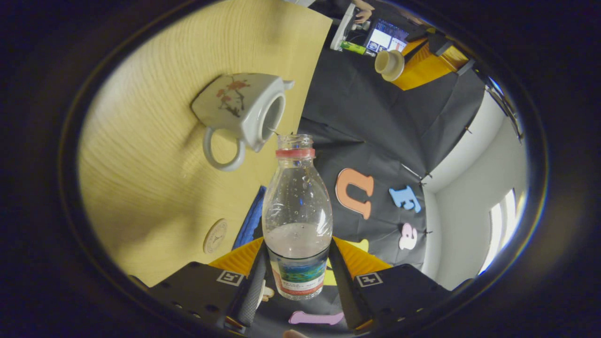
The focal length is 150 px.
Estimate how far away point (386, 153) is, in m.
1.200
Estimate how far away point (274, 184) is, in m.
0.110
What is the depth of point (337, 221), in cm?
75.8
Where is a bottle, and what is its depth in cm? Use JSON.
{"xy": [297, 207], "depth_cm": 10.2}
